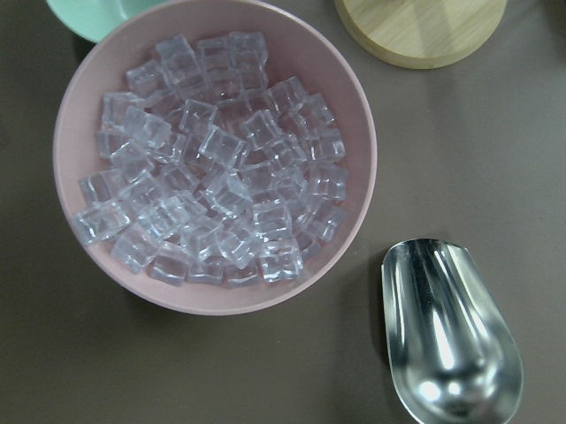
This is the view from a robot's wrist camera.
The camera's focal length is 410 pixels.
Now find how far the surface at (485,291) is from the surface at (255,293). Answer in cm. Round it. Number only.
18
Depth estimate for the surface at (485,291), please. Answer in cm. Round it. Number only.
31
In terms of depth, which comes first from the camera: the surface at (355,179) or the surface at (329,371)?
surface at (355,179)
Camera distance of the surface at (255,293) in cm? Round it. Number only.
27
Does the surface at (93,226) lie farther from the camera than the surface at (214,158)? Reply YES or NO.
NO
